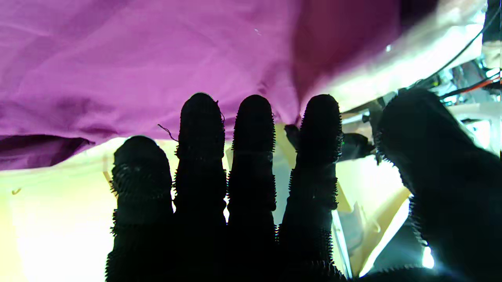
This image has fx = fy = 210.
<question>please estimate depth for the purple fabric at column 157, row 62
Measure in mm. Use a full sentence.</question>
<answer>The distance between the lens and the purple fabric at column 157, row 62 is 175 millimeters.</answer>
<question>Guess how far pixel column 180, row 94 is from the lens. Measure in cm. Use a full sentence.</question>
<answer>The distance between the lens and pixel column 180, row 94 is 24 centimeters.</answer>
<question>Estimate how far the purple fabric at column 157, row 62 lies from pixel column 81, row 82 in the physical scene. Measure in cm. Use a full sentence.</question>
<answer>The distance from pixel column 81, row 82 to the purple fabric at column 157, row 62 is 6 centimeters.</answer>
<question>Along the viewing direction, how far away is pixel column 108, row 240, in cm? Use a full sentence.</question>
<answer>The distance from the camera to pixel column 108, row 240 is 55 centimeters.</answer>
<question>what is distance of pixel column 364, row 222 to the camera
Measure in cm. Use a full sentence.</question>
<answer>Pixel column 364, row 222 is at a depth of 171 centimeters.</answer>
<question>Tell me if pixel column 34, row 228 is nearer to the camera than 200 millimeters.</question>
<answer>No.</answer>
